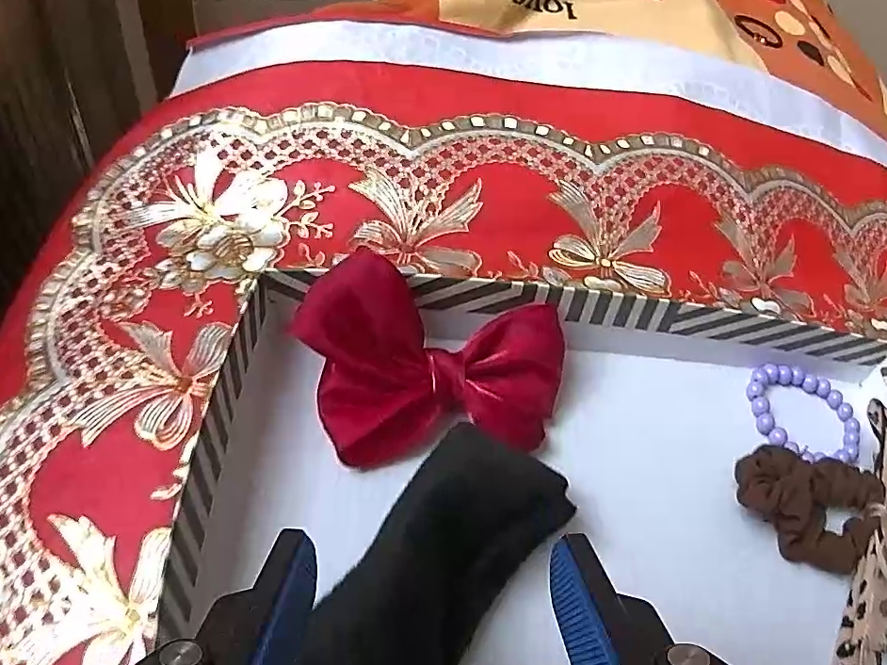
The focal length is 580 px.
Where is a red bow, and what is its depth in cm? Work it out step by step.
Location: (382, 391)
Opposite edges: (300, 339), (549, 416)
Span in the image = sqrt((549 - 300)**2 + (416 - 339)**2) = 261 px
True span ~ 10.2 cm
Distance from the camera = focal length * true span / span in the image = 580 * 10.2 / 261 = 22.7 cm
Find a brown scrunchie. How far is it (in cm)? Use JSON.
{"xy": [785, 489], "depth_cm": 19.9}
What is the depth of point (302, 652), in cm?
15.4
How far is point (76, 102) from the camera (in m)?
0.435
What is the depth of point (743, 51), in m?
0.345
